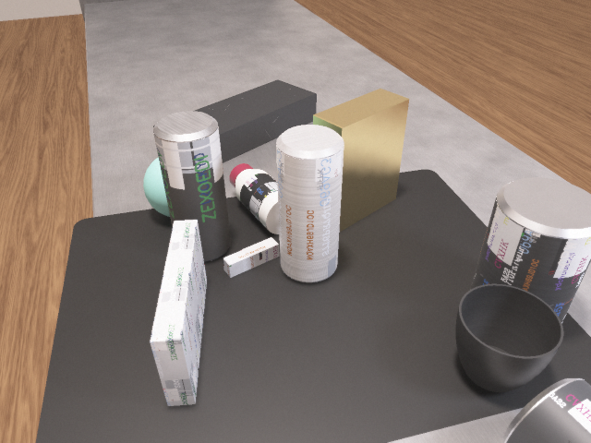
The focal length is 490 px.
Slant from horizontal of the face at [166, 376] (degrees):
90
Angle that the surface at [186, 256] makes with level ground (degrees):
1
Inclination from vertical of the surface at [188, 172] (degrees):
0
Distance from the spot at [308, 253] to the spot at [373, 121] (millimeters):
140
